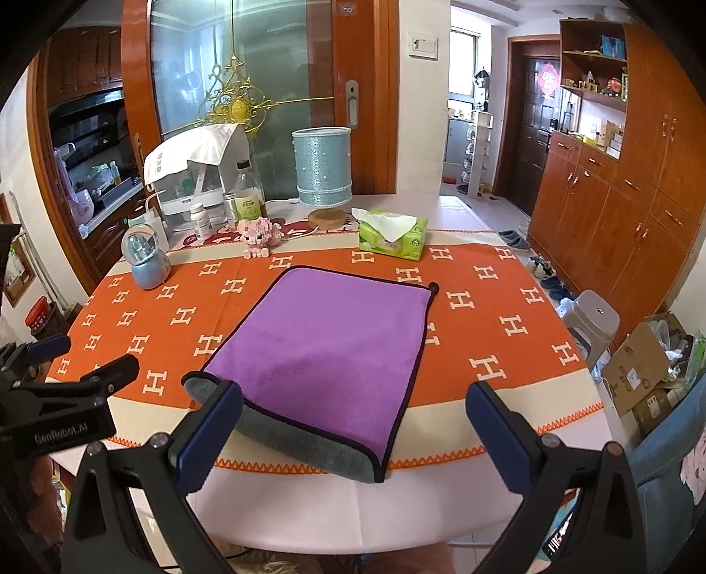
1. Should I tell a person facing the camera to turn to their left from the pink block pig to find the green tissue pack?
yes
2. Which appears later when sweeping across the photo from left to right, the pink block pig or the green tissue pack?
the green tissue pack
